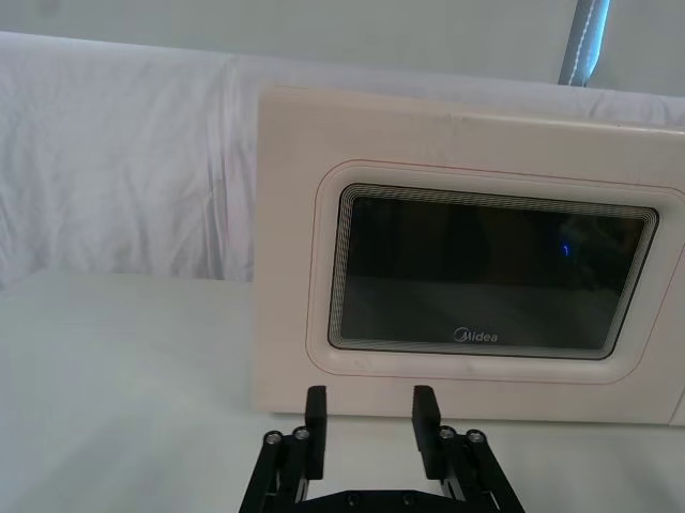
Seen from the camera, pixel (587,16) lies at a depth of 79.3 cm.
Between pixel (337,25) and the door located at (471,247), the one more in the foreground is the door located at (471,247).
The photo places pixel (538,125) at a depth of 26.4 cm.
The camera is separated from pixel (351,232) by 28.6 cm.
From the lens, pixel (161,433) is about 33.3 cm away.
From where the picture was taken, pixel (669,408) is about 35.7 cm away.
The segment joining pixel (669,408) and the door located at (471,247) has a length of 23.8 cm.
A straight line from pixel (351,232) to pixel (161,433) would be 22.2 cm long.
